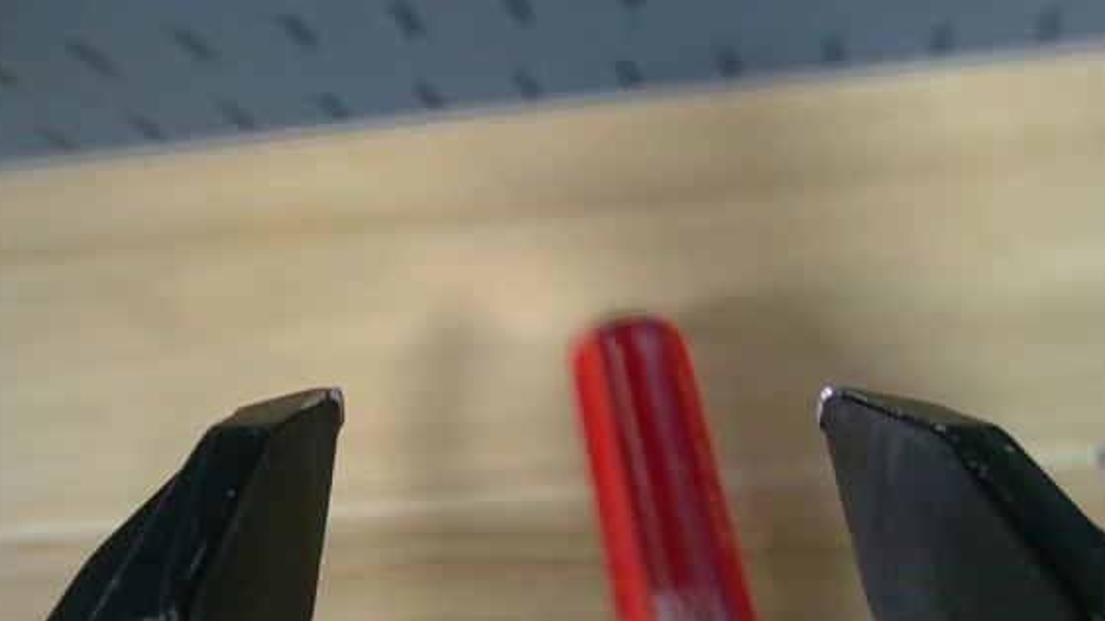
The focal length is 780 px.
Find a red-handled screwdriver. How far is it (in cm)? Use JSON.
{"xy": [681, 590], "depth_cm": 11.4}
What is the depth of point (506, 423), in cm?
14.4
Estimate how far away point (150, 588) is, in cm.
6.2
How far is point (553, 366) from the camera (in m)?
0.147
